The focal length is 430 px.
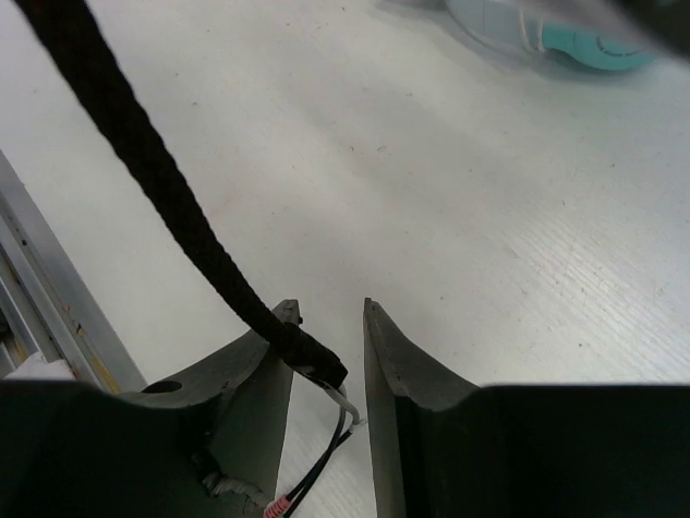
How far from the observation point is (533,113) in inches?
10.65

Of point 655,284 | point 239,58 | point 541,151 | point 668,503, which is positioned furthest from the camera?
point 239,58

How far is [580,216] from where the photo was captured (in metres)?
0.25

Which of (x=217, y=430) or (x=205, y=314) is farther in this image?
(x=205, y=314)

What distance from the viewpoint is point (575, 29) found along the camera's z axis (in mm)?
237

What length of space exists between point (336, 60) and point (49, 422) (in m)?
0.32

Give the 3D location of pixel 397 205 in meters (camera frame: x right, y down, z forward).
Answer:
(0.032, -0.033, 0.264)

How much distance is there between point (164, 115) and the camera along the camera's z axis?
31.3 centimetres

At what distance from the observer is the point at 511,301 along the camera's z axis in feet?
0.77

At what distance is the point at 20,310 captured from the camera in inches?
11.15

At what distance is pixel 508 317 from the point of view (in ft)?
0.77

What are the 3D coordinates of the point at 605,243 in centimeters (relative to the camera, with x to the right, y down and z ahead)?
(14.7, -0.9, 23.9)

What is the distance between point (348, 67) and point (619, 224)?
20.3 cm

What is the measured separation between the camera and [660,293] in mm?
226

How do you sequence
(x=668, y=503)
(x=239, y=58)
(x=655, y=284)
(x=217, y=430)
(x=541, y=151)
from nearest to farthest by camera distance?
(x=668, y=503) < (x=217, y=430) < (x=655, y=284) < (x=541, y=151) < (x=239, y=58)

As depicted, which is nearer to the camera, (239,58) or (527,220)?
(527,220)

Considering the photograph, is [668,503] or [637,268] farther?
[637,268]

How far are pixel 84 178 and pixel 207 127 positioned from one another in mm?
97

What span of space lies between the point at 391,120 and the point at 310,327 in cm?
14.6

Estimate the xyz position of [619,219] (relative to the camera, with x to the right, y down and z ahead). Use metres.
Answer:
(0.157, -0.023, 0.242)

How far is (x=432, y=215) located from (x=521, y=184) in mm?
57

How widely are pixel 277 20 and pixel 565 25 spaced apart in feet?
0.67

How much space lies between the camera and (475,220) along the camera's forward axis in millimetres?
254
